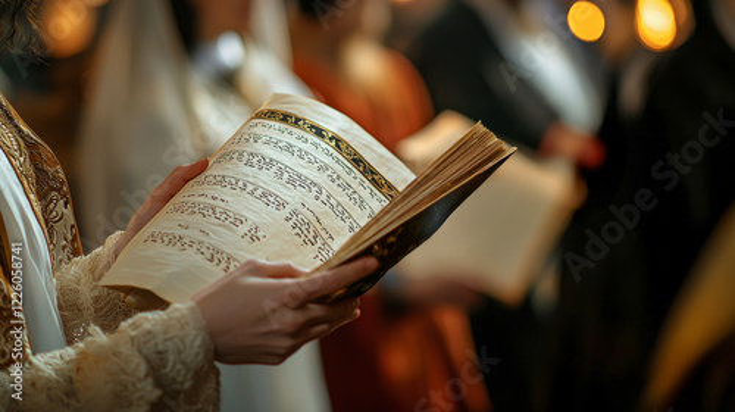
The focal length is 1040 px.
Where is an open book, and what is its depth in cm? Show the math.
Position in the image: (302, 200)
Edge pixels: (105, 277), (513, 150)
Span in pixels = √((513 − 105)² + (277 − 150)²) = 427 px
True span ≈ 36.0 cm
Depth = focal length × true span ÷ span in pixels = 1040 × 36.0 ÷ 427 = 87.7 cm
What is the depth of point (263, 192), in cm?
87.8
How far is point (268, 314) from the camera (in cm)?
80.8
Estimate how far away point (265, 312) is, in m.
0.807
